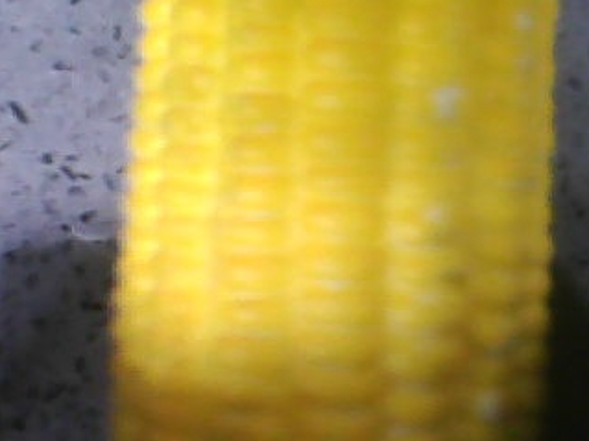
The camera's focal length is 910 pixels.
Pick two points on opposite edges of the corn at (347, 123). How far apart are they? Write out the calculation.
Physical size ≈ 4.6 cm
Edges: (133, 114), (552, 132)
Size in pixels = √((552 − 133)² + (132 − 114)²) = 419 px
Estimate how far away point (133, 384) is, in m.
0.097
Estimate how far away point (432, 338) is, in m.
0.088
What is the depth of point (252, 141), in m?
0.091
